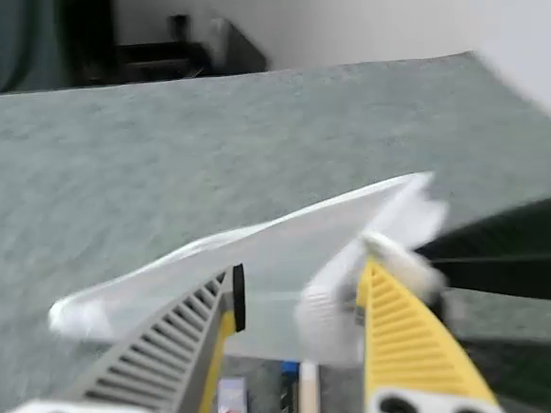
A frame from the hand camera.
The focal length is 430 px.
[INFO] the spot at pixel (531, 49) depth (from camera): 613 mm
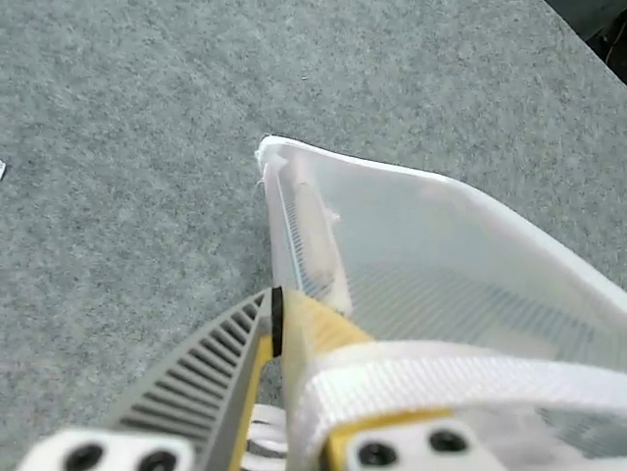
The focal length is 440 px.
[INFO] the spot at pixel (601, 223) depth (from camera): 382 mm
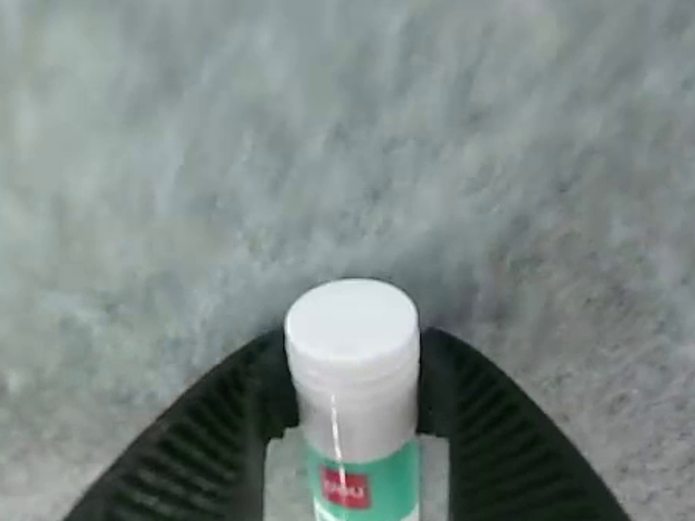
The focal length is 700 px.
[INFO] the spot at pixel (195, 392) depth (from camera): 104 mm
